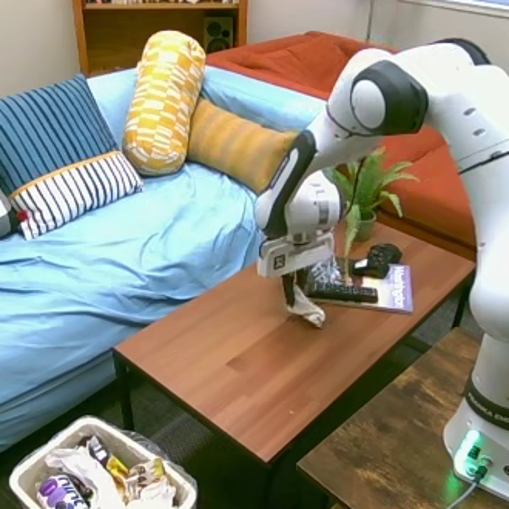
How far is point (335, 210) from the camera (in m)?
1.201
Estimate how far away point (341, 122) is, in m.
1.004
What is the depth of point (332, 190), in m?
1.205
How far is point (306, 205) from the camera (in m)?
1.179
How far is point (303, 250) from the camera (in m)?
1.364
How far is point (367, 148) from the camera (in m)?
1.032
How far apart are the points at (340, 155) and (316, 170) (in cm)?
5.1
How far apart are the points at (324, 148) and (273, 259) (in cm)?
34.1
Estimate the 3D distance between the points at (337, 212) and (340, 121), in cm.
23.7
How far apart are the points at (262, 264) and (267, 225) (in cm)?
15.5
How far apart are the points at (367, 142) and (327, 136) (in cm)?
6.7
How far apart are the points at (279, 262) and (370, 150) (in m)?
0.369
